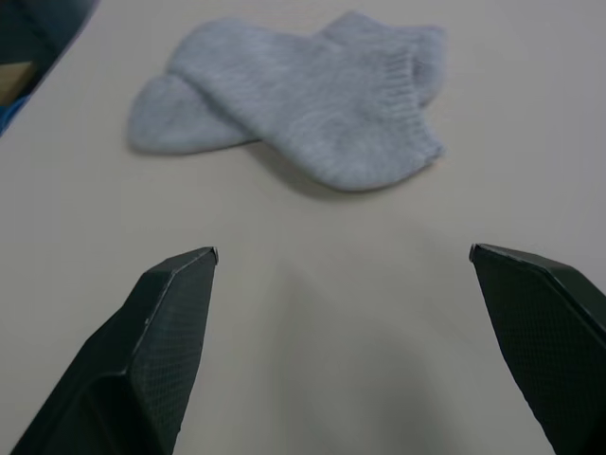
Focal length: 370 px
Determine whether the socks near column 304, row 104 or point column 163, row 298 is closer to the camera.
point column 163, row 298
